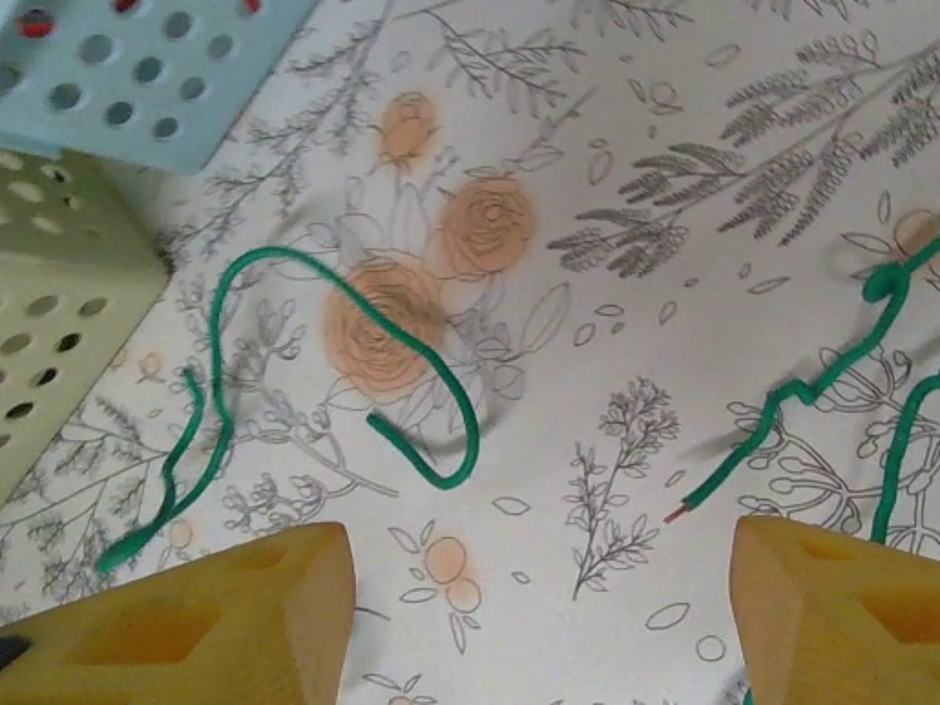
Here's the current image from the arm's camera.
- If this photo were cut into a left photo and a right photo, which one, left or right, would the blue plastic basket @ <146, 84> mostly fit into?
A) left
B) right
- A
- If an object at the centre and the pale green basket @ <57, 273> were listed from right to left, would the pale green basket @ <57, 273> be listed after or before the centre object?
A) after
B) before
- A
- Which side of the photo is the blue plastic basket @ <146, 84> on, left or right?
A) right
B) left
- B
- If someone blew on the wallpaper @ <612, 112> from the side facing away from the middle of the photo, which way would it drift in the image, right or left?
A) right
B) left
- B
